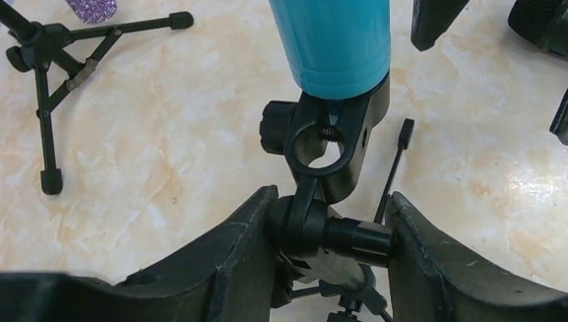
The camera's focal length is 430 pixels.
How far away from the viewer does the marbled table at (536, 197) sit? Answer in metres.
0.276
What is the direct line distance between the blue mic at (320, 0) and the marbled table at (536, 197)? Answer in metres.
0.243
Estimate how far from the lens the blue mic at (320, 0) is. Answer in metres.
0.111
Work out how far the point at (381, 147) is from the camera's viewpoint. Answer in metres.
0.320
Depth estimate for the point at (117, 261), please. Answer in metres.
0.345
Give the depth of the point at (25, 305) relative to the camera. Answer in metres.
0.035
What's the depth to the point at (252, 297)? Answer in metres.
0.098
